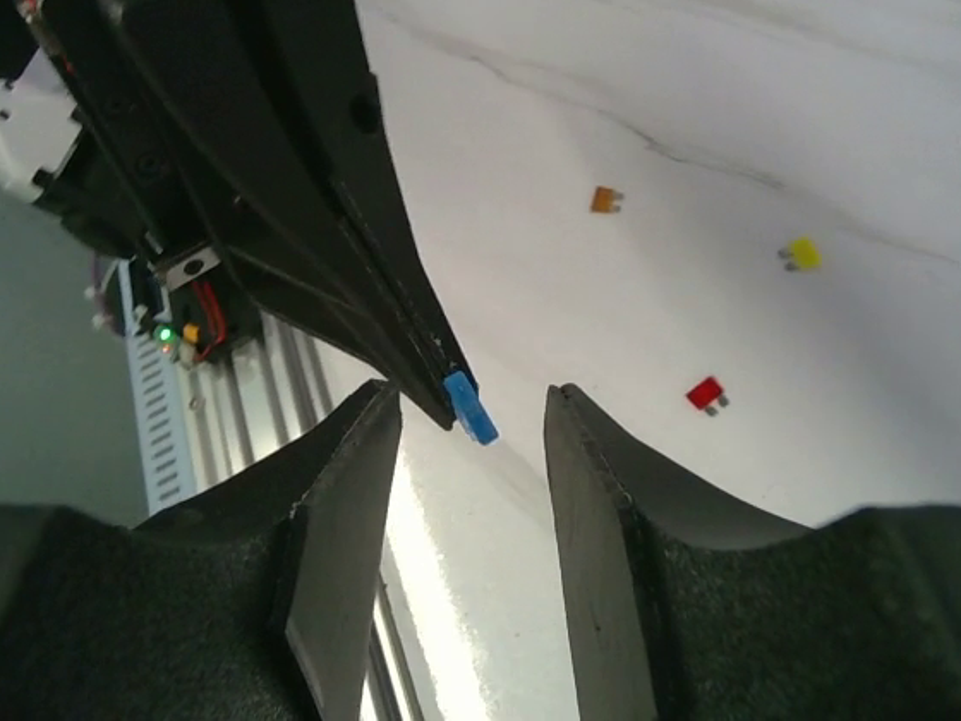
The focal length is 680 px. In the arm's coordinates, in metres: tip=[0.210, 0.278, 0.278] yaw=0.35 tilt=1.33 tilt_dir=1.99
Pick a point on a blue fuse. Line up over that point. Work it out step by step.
Blue fuse: pixel (472, 416)
Where the gripper would land: (615, 539)
Gap right in the picture ≈ -0.003 m
Gap up in the picture ≈ 0.001 m
Picture right, in the arm's axes = (cos(yaw), sin(yaw)) = (cos(0.35), sin(0.35)) = (0.939, 0.343)
Picture up, in the arm's axes = (-sin(yaw), cos(yaw)) = (-0.343, 0.939)
Move = gap right × picture right + gap up × picture up = -0.003 × (0.939, 0.343) + 0.001 × (-0.343, 0.939) = (-0.003, 0.000) m
Target = tip + move = (0.210, 0.278) + (-0.003, 0.000) = (0.207, 0.278) m
Distance to move = √((-0.003)² + 0.000²) = 0.003 m
Lined up before the move (within 0.02 m)? 0.003 < 0.02, so yes
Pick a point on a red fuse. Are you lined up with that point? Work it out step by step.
Red fuse: pixel (706, 395)
Where the gripper would land: (615, 539)
Gap right in the picture ≈ 0.060 m
Gap up in the picture ≈ 0.076 m
Picture right, in the arm's axes = (cos(yaw), sin(yaw)) = (cos(0.35), sin(0.35)) = (0.939, 0.343)
Picture up, in the arm's axes = (-sin(yaw), cos(yaw)) = (-0.343, 0.939)
Move = gap right × picture right + gap up × picture up = 0.060 × (0.939, 0.343) + 0.076 × (-0.343, 0.939) = (0.030, 0.092) m
Target = tip + move = (0.210, 0.278) + (0.030, 0.092) = (0.240, 0.370) m
Distance to move = √(0.030² + 0.092²) = 0.097 m
Lined up (within 0.02 m)? 0.097 ≥ 0.02, so no
